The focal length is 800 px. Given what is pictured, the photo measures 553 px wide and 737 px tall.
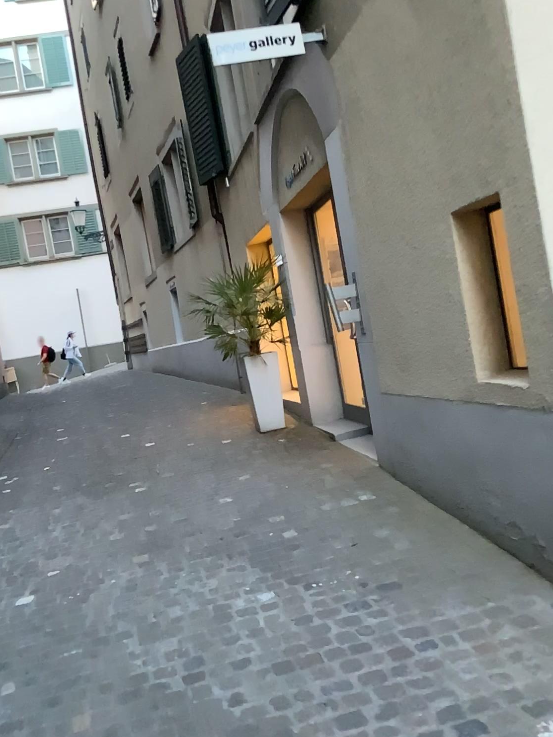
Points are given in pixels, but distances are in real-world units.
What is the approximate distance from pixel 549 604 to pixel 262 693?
1.10 meters

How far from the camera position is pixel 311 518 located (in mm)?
4320

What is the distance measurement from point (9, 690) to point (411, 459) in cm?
247

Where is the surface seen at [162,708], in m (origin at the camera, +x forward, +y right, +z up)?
(2.61, -0.37, -1.10)

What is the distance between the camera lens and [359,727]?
2.34 meters

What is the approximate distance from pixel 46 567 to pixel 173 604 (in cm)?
110

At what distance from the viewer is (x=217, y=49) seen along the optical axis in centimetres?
481

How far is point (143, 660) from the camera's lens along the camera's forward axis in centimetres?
297

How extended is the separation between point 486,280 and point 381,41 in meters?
1.35

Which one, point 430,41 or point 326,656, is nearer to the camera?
point 326,656

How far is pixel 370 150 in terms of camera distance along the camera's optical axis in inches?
167

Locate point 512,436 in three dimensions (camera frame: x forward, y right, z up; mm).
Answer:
(3269, 963, -278)

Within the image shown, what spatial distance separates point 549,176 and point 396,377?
2.03 meters

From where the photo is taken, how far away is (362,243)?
4.67 meters

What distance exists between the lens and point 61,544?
4571 mm

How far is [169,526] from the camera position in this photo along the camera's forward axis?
15.0ft

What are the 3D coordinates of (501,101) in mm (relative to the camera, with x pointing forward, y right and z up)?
(2821, 802, 954)

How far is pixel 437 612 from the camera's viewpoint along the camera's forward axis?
298 cm

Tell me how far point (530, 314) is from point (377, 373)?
6.80 feet

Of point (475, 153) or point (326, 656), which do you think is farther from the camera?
point (475, 153)
